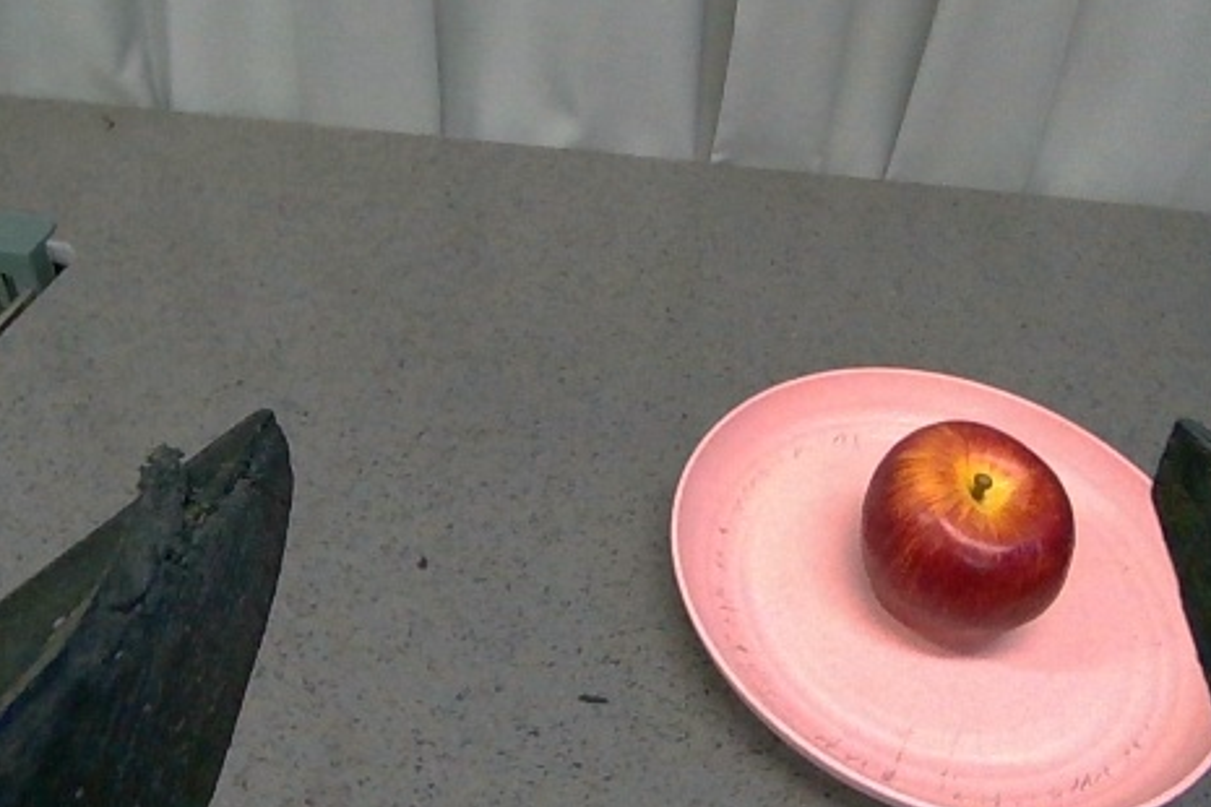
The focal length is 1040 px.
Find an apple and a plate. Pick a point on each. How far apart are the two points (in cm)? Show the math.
Apple: at (970, 529), depth ≈ 38.2 cm
Plate: at (1069, 727), depth ≈ 38.2 cm
Gap across the image ≈ 8.3 cm
Depth gap = 38.2 - 38.2 = 0.0 cm
Straight-line distance = sqrt(gap across the image^2 + depth gap^2) = sqrt(8.3^2 + 0.0^2) = 8.3 cm
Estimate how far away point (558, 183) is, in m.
0.72
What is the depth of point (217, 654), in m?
0.08
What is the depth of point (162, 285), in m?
0.60
